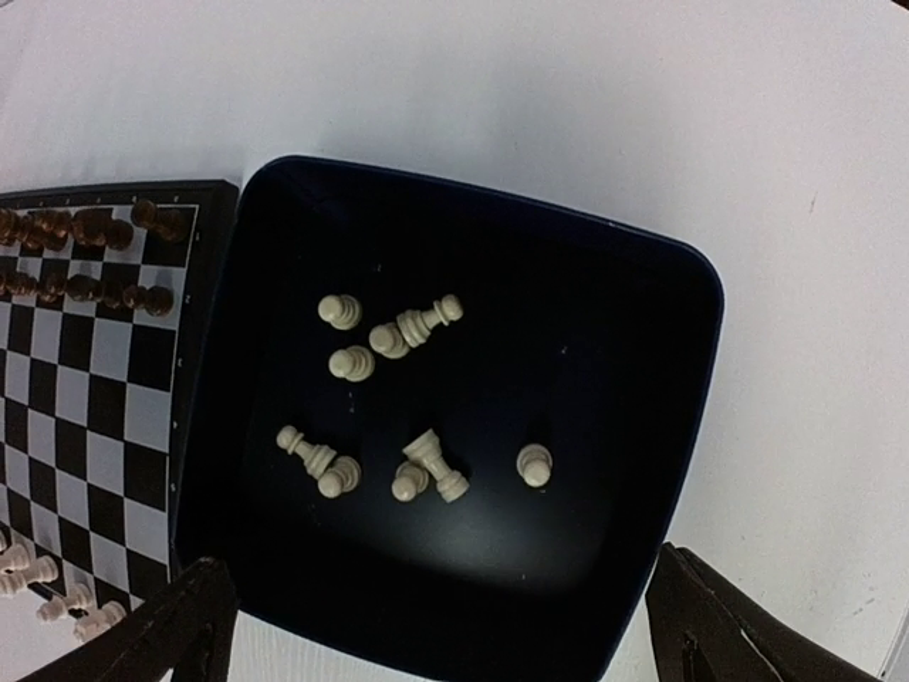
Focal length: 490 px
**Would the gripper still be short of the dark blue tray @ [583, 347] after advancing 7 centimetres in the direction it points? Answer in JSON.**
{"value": true}

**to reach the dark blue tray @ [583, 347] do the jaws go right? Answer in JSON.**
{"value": true}

